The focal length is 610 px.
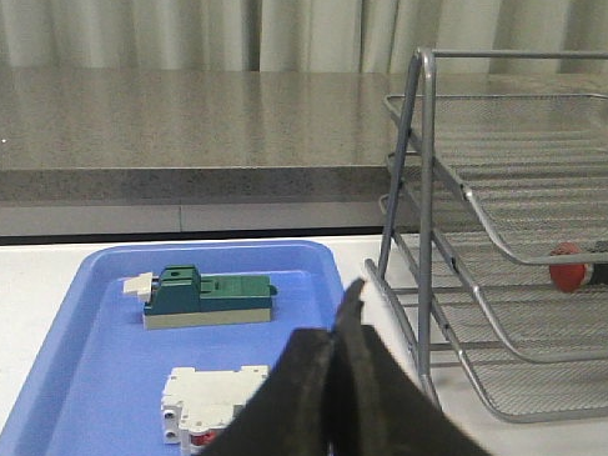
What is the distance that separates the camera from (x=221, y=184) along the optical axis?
0.74 meters

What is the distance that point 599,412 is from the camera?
0.42 m

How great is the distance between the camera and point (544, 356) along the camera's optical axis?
0.39 metres

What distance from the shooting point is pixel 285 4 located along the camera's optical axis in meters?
1.24

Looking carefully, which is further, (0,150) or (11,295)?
(0,150)

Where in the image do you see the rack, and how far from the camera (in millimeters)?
[531,254], 419 millimeters

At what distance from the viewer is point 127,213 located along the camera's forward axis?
0.75 m

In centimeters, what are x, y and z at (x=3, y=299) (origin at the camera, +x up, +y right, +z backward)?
(-7.1, -30.1, -63.5)

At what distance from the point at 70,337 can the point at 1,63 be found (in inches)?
36.08

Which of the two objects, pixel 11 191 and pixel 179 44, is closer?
pixel 11 191

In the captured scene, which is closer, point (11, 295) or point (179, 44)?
point (11, 295)

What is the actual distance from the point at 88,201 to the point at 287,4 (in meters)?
0.70

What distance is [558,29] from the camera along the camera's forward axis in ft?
4.28

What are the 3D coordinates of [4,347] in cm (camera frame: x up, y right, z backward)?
(-10.6, -26.5, -56.1)

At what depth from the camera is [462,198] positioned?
0.42 meters

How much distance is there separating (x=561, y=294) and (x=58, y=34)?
1075 mm

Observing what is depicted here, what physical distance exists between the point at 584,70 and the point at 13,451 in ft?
4.40

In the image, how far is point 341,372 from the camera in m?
0.11
